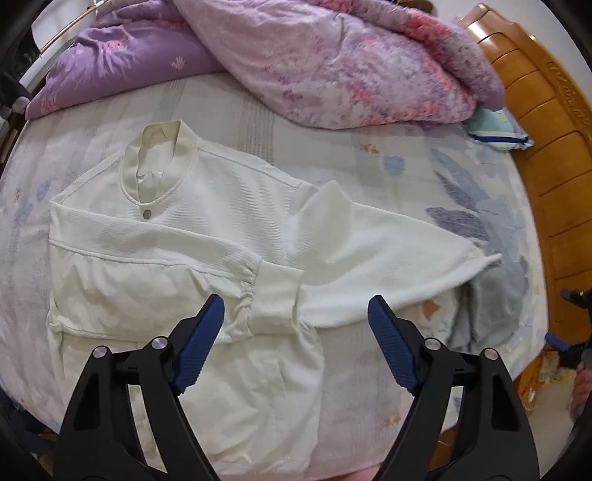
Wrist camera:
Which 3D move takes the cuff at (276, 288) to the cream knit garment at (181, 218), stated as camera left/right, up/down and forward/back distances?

left 15.4 centimetres / up 10.4 centimetres / forward 0.7 centimetres

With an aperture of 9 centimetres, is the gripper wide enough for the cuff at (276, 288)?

yes

